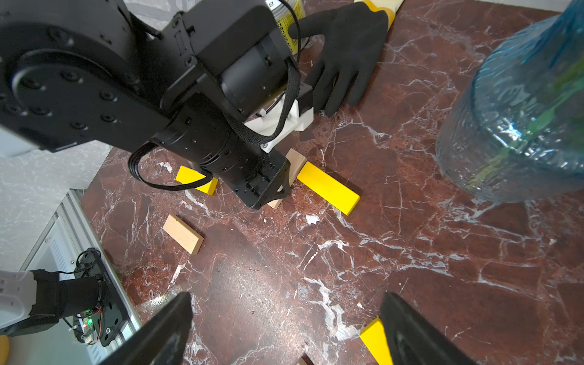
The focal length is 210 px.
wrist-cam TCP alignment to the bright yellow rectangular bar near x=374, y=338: right by 10 cm, down by 17 cm
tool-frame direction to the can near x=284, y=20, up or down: up
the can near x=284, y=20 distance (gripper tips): 37 cm
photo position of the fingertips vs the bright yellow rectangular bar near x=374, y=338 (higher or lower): higher
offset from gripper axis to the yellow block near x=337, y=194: right by 7 cm, down by 5 cm
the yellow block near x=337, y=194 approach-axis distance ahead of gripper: 19 cm
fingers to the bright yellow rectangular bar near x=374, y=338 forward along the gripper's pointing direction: 7 cm
